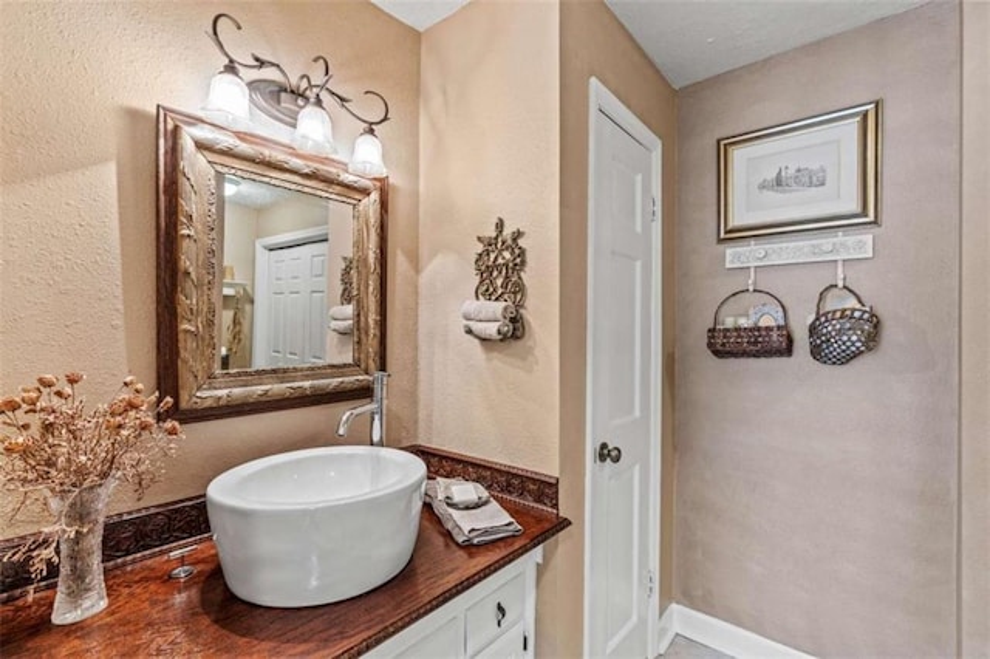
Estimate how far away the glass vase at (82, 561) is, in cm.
85.1
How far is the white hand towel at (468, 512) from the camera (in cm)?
119.8
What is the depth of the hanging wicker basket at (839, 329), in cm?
164.1
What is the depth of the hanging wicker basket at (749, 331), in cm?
184.3
